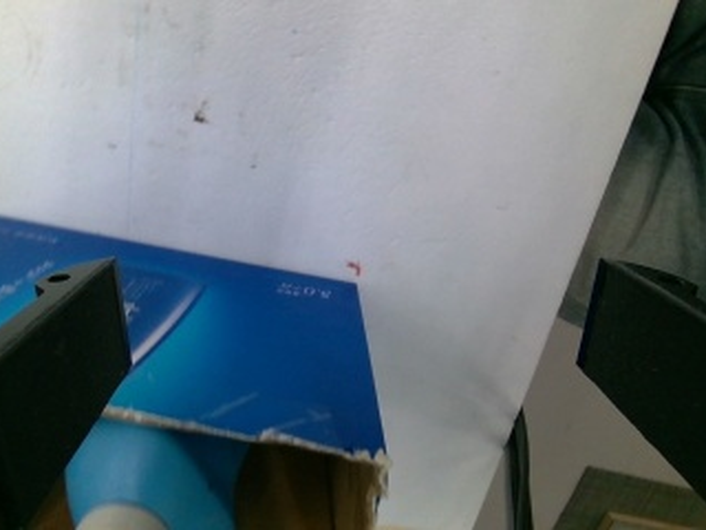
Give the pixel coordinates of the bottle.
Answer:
[142, 473]

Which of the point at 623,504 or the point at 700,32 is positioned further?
the point at 623,504

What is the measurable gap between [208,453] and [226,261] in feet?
0.481

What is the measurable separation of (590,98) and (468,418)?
0.757ft

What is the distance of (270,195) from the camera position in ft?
0.978

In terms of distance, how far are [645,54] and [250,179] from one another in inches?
9.54

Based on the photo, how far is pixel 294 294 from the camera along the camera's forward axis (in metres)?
0.281

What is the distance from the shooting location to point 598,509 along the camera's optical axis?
4.374ft

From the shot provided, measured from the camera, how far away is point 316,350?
9.04 inches

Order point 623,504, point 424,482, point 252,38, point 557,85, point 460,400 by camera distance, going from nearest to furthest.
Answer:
point 252,38
point 557,85
point 460,400
point 424,482
point 623,504

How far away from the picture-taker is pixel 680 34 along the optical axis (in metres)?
0.377

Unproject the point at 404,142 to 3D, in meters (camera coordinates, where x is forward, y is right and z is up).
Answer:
(0.295, 0.031, 0.075)

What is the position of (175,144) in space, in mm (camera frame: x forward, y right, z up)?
(283, -109, 74)

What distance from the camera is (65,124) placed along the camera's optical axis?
27.4cm

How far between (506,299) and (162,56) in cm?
26.7

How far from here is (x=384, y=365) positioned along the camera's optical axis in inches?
13.57

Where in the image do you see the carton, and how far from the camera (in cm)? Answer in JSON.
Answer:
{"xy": [263, 341], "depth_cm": 22.5}

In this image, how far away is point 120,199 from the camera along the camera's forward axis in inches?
11.44

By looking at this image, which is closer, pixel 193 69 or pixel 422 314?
pixel 193 69
